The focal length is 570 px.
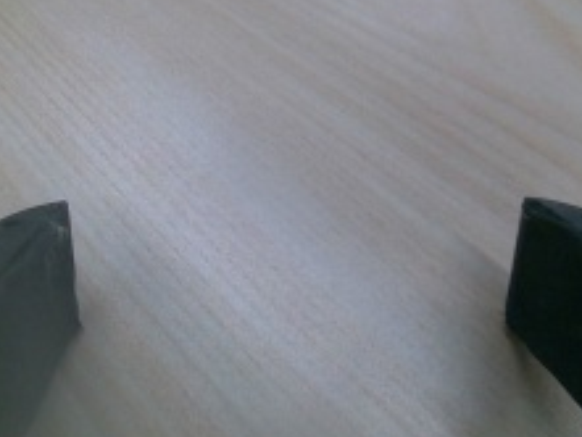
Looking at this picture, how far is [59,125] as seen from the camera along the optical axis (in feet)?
0.394

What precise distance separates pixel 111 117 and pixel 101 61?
0.017 metres

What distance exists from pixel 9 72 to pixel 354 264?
0.090m

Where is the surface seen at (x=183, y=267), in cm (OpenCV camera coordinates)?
(-2.1, 0.9, 10.7)

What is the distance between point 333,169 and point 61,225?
56 millimetres

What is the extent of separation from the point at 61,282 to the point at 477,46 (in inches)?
4.22

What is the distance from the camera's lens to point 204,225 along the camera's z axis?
0.112 m

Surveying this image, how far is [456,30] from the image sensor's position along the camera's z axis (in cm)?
13.9

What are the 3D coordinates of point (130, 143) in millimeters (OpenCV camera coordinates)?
(-34, -16, 119)

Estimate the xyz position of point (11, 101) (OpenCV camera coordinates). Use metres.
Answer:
(-0.063, -0.026, 0.122)

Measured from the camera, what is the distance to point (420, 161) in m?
0.121

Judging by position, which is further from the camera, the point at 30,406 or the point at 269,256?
the point at 269,256

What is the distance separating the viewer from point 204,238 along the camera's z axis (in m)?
0.110

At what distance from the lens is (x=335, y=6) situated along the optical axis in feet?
0.462

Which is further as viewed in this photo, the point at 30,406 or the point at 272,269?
the point at 272,269

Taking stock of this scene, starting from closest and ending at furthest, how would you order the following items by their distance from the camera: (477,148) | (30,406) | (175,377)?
(30,406) < (175,377) < (477,148)

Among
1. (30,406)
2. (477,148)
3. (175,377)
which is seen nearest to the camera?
(30,406)

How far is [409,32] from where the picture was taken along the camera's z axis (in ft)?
0.452

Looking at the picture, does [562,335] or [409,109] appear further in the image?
[409,109]

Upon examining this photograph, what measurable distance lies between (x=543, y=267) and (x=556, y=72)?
0.069 meters

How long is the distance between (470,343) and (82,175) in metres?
0.081

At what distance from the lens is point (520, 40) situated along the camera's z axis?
0.139m

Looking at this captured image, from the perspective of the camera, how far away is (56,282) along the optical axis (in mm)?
82
